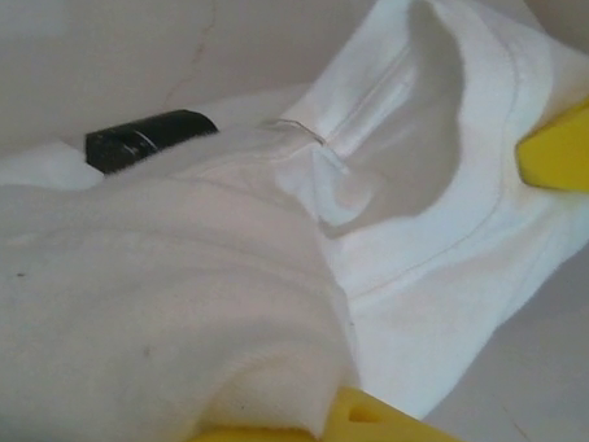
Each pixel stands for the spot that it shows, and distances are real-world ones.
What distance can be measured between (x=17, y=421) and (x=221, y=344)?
0.112 ft

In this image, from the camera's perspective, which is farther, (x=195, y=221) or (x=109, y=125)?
(x=109, y=125)

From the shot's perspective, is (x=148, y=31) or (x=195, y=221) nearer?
(x=195, y=221)

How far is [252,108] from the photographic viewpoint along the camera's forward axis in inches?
11.44

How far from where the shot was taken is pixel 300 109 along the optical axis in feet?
0.564

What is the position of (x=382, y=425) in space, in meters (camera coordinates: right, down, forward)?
(0.013, 0.031, 0.076)

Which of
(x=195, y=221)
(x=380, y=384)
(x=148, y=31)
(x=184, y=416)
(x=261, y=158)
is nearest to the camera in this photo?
(x=184, y=416)

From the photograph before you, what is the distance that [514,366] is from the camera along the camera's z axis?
0.997 ft

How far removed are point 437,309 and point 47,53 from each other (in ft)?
0.676

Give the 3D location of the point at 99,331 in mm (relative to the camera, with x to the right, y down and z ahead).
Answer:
(-31, 18, 82)

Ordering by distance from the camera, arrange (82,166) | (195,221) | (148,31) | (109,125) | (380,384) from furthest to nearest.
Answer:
(148,31)
(109,125)
(82,166)
(380,384)
(195,221)

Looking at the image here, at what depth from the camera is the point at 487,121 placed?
166mm

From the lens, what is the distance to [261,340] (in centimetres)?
8.3

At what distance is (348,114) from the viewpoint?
0.564ft

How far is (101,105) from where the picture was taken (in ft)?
0.790

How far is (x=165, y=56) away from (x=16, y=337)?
0.729 ft

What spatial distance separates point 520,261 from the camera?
181mm

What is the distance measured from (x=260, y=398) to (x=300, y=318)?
0.064 ft

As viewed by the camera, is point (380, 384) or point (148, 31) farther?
point (148, 31)

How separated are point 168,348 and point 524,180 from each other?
0.485 ft

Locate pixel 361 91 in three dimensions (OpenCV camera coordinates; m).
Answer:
(0.023, -0.044, 0.172)

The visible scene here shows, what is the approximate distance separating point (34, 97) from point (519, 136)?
0.199m

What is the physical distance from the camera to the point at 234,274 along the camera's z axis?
93 millimetres
